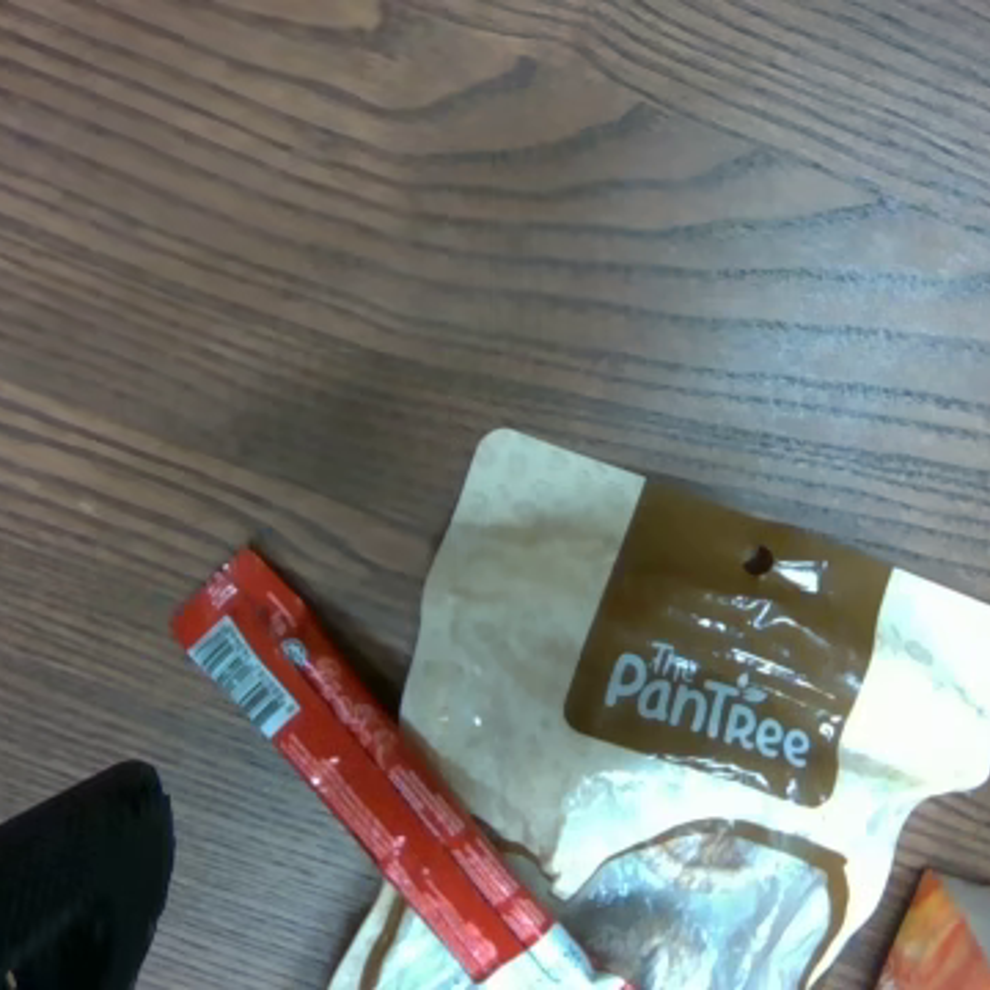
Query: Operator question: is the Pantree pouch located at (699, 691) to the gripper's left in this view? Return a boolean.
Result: false
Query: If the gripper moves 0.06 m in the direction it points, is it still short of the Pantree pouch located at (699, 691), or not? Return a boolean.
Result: true
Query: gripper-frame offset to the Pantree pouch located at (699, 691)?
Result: right 0.018 m / down 0.067 m / forward 0.106 m
